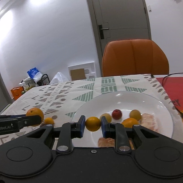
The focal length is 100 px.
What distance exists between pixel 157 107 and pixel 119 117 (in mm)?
91

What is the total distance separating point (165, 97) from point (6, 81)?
308.7cm

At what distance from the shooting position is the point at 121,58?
0.652 metres

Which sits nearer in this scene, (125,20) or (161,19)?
(161,19)

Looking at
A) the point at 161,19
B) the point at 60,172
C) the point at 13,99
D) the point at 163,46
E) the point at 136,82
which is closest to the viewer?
the point at 60,172

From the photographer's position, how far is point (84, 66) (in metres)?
1.695

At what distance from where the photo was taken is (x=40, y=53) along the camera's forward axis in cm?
170.9

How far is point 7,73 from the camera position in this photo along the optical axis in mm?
2032

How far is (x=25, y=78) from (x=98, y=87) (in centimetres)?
223.3

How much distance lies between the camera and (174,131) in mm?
154

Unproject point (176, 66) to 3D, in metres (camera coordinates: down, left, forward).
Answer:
(-0.267, -0.898, 0.825)

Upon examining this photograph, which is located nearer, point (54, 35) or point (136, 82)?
point (136, 82)

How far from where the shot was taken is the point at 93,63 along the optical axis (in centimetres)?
165.8

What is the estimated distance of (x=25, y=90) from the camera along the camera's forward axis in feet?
6.438

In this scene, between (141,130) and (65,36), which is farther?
(65,36)

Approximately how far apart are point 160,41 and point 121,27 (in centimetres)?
61.9

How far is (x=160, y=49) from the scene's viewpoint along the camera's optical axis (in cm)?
57.7

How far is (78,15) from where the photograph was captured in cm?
131.4

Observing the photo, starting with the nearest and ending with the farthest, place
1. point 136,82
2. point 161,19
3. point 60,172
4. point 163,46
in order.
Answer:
1. point 60,172
2. point 136,82
3. point 161,19
4. point 163,46

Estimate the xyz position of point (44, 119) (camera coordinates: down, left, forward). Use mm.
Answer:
(84, 140, 285)

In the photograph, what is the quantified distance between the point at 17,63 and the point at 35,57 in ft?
1.900

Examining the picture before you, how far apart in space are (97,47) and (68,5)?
2.962 ft

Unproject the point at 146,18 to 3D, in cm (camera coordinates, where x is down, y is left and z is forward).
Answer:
(-112.9, -82.8, 116.0)
